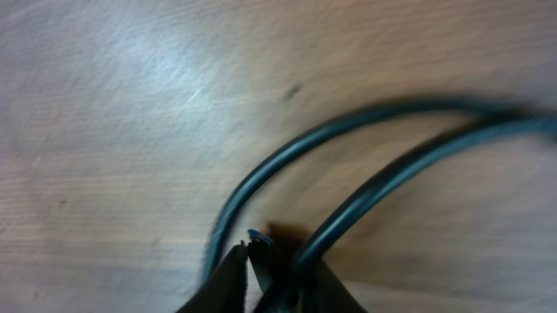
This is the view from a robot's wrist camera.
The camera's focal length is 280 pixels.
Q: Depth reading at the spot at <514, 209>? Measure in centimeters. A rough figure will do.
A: Roughly 8 cm from the viewpoint.
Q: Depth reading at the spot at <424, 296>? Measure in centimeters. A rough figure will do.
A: Roughly 9 cm from the viewpoint.
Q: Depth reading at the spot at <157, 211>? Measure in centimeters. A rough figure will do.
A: Roughly 11 cm from the viewpoint.
